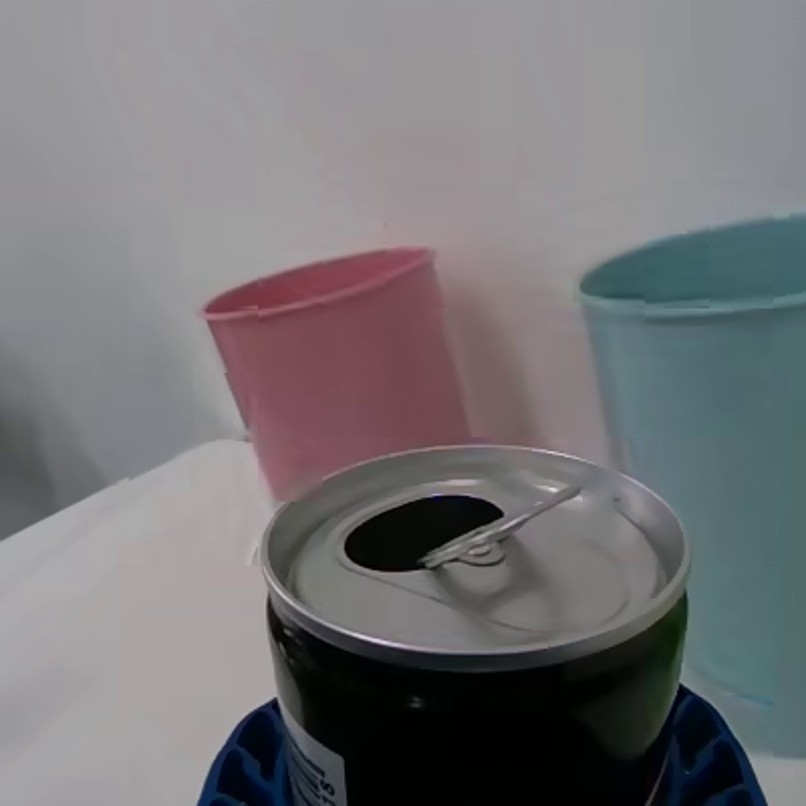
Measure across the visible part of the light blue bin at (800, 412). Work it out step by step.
Real size ≈ 26.4 cm
Edge pixels: (772, 218), (772, 748)
Apparent size = 748 − 218 = 530 px
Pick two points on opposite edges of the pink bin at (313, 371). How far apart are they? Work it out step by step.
Real size ≈ 14.2 cm
Edge pixels: (236, 401), (443, 334)
Apparent size = √((443 − 236)² + (401 − 334)²) = 218 px
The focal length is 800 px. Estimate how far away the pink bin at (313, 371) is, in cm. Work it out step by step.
Depth = focal length × real size / apparent size = 800 × 14.2 / 218 = 52.1 cm
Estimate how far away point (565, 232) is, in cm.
51.6
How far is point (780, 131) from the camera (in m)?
0.402
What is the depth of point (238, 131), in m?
0.691
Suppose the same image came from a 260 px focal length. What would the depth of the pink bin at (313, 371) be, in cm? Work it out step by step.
Depth = focal length × real size / apparent size = 260 × 14.2 / 218 = 16.9 cm
